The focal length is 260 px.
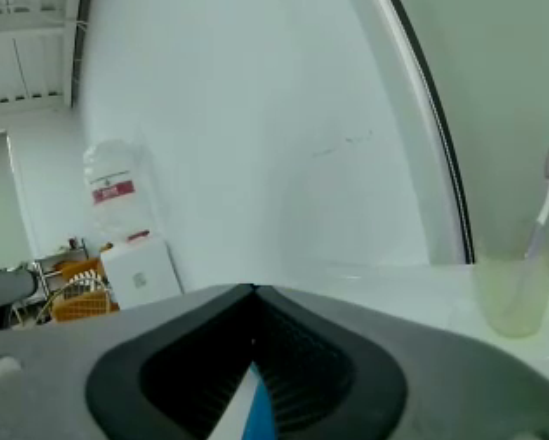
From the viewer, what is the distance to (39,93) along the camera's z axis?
2420mm

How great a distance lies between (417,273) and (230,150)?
0.453m

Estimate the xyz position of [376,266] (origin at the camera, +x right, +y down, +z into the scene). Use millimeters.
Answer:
(159, 77, 408)

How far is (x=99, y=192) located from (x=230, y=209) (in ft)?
2.385

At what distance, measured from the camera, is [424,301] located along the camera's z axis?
33.4cm

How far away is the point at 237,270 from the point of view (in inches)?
29.50

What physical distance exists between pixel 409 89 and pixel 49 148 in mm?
4094

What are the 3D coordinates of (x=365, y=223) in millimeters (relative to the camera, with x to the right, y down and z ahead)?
(139, 8, 396)

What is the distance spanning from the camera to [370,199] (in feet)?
1.228

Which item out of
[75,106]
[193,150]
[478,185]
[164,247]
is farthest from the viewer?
[75,106]

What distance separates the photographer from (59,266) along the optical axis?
9.388 feet

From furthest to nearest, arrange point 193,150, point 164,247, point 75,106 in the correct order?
point 75,106 → point 164,247 → point 193,150

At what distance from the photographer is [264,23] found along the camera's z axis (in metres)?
0.381

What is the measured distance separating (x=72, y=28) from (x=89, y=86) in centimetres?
52.6

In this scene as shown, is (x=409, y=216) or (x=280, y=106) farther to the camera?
(x=280, y=106)

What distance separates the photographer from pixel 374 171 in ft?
1.160

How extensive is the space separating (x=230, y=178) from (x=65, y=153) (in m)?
3.619

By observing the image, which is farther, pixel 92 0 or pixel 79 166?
pixel 79 166

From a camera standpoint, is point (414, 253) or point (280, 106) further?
point (280, 106)

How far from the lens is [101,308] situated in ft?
4.287

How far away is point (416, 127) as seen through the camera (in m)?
0.346

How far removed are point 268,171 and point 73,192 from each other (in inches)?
145.17

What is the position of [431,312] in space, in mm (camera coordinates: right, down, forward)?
(206, 129, 325)
